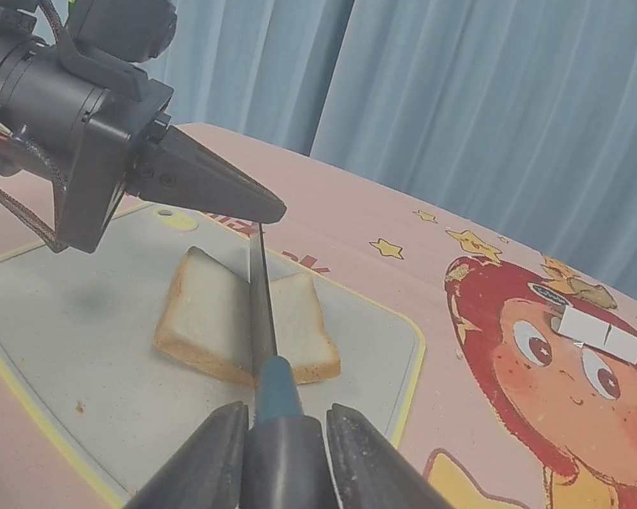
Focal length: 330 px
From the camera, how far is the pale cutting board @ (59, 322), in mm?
About 146 millimetres
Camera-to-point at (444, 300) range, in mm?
About 287 millimetres
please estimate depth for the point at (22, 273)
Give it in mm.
About 162 millimetres
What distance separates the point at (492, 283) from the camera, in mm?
About 344 millimetres
